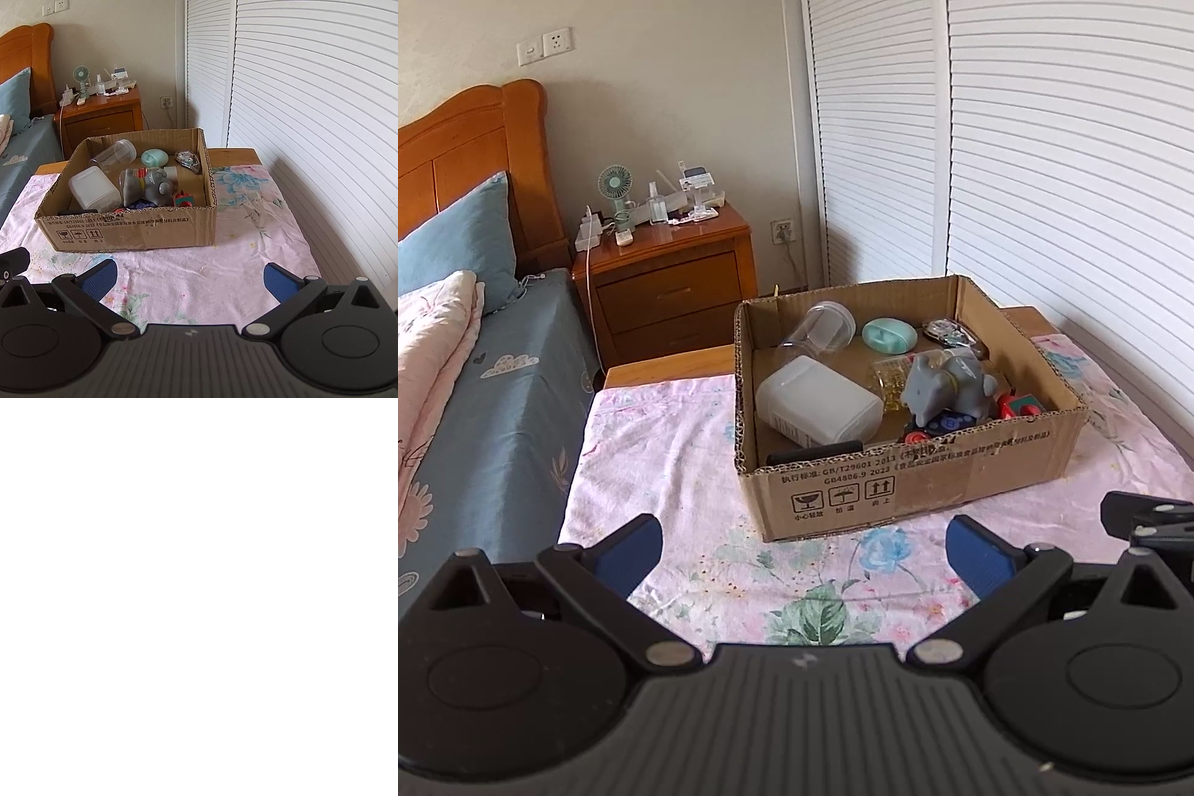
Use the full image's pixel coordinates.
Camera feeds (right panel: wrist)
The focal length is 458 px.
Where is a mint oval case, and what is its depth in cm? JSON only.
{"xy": [889, 335], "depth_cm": 45.6}
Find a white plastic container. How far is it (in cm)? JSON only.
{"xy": [817, 400], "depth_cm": 34.6}
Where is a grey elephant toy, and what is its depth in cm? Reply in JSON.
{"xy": [944, 390], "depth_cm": 30.7}
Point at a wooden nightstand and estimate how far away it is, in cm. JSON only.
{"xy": [670, 269], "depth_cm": 108.9}
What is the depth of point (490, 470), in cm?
52.6
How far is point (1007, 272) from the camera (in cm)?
69.3
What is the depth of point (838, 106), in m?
1.098
